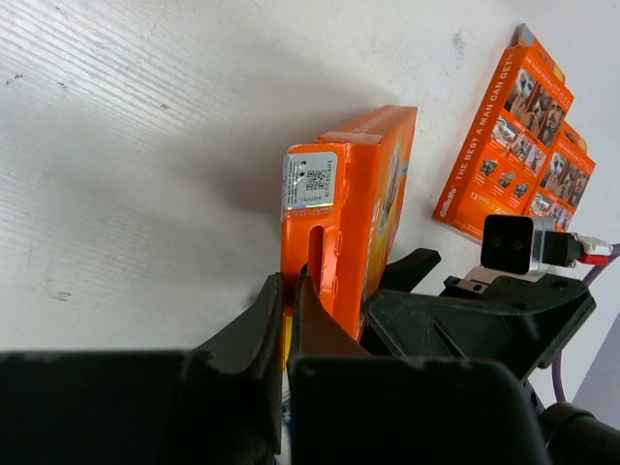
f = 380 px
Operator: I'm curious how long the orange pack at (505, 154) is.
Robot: I'd put the orange pack at (505, 154) at 19.6 cm.
